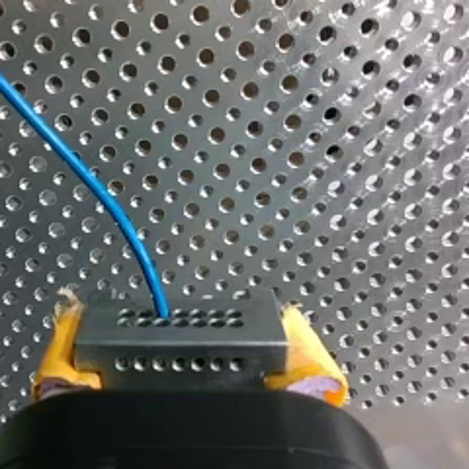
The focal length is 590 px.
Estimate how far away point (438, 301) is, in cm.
35.0
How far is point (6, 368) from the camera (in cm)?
38.6
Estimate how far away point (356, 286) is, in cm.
34.8
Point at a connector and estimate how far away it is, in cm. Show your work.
Pixel: (182, 327)
Edges: (75, 350), (283, 337)
Apparent size = sqrt((283 - 75)**2 + (350 - 337)**2) = 208 px
True size ~ 4.3 cm
Distance = focal length * true size / apparent size = 590 * 4.3 / 208 = 12.2 cm
